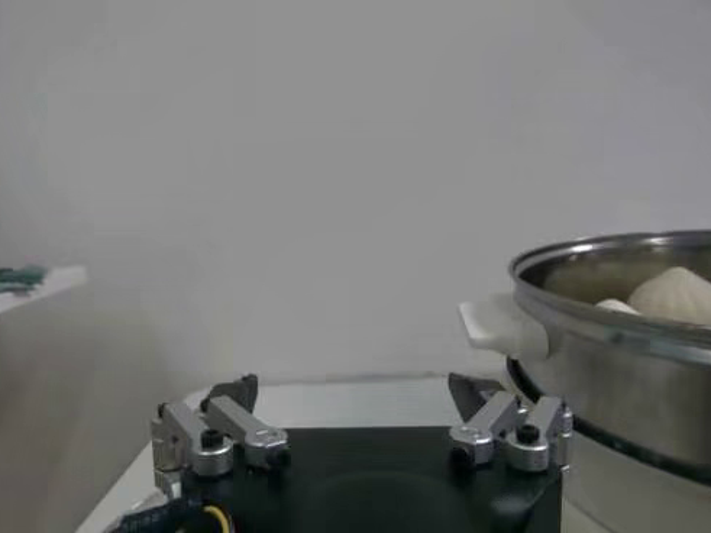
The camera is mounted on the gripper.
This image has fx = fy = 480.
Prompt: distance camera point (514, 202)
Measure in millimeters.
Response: About 643 mm from the camera.

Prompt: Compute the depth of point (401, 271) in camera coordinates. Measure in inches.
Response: It's 26 in away.

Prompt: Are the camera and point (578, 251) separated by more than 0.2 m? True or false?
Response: true

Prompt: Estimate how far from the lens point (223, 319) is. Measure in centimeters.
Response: Close to 69 cm.

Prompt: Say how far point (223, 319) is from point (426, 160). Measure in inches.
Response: Just about 14 in.

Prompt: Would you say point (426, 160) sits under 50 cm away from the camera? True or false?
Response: false

